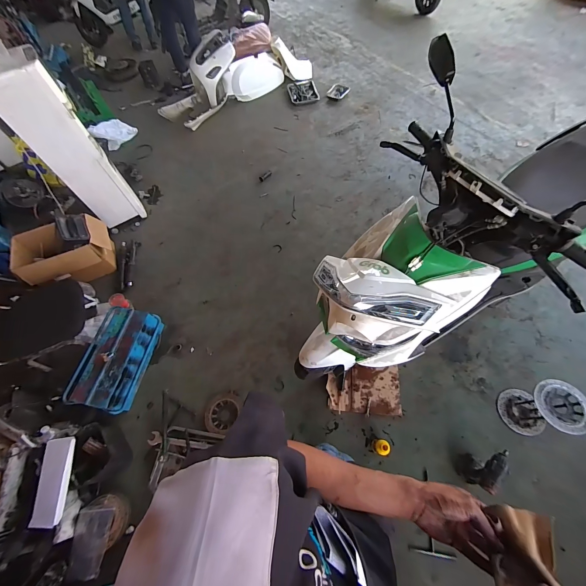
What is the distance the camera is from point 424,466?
4.347 ft

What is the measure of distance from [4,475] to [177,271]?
1.376m

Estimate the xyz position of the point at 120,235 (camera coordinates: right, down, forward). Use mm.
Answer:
(-1403, -470, 2170)

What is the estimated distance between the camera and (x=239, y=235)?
2066 millimetres

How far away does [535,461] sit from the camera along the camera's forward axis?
134.2cm

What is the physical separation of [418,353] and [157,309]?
1631 millimetres

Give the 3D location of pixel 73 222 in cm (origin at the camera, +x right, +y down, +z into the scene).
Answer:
(-137.3, -44.1, 167.2)

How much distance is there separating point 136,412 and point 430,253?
67.84 inches

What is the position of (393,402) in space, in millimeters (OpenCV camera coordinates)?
(549, 602, 1464)

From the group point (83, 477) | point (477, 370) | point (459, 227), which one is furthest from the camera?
point (477, 370)

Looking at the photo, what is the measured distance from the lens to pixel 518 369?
1.536m

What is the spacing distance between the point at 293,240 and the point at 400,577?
75.84 inches

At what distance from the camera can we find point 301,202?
7.405 ft

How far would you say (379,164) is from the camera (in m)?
2.441

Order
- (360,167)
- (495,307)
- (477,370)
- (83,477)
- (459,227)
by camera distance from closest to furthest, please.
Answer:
(459,227) < (83,477) < (477,370) < (495,307) < (360,167)

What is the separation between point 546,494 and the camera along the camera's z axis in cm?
127.6

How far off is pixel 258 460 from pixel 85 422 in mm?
1833

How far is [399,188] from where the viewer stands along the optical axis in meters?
2.363

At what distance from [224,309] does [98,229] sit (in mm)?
1005

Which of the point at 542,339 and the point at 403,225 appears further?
the point at 542,339

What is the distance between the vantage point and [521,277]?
49.45 inches

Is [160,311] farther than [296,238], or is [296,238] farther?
[296,238]

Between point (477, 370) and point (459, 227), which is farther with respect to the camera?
point (477, 370)
